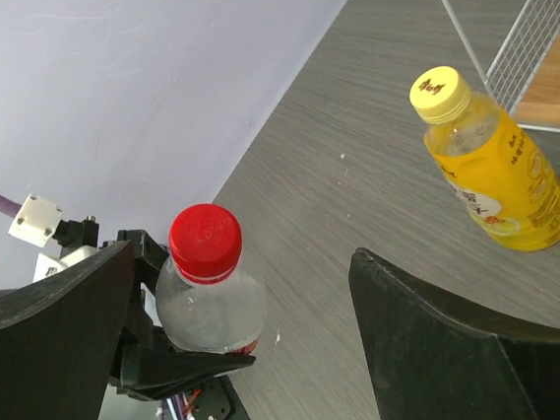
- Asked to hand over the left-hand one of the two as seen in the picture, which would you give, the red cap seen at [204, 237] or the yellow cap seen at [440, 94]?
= the red cap
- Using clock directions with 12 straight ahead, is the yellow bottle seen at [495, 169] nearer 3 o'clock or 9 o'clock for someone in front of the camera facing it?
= 9 o'clock
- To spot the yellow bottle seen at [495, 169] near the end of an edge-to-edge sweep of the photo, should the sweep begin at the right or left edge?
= left
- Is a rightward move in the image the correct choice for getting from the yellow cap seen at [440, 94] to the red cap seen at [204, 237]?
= no
